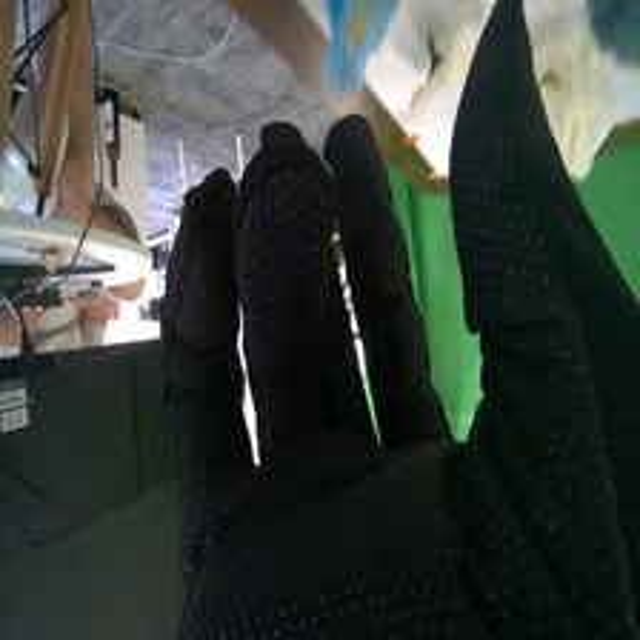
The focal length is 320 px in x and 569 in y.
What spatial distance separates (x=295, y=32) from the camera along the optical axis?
15.7cm

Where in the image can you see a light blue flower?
(358, 41)
